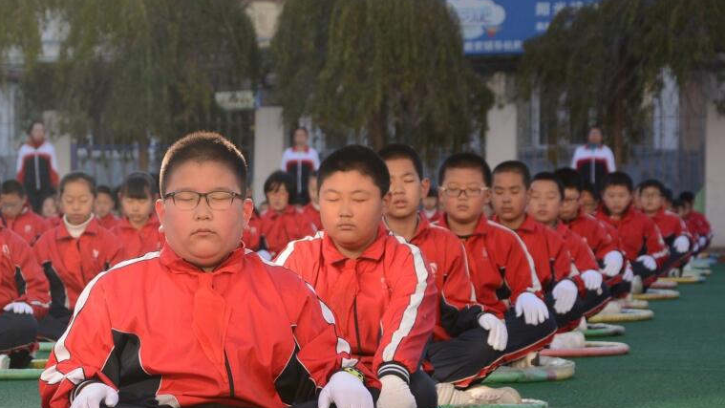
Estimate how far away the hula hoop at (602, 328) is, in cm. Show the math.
Edges: (580, 325), (624, 332)
Real span ≈ 36.2 cm
Span in pixels = √((624 - 580)² + (332 - 325)²) = 45 px
Focal length ≈ 1670 px
Depth = focal length · real span / span in pixels = 1670 · 36.2 / 45 = 1343.4 cm
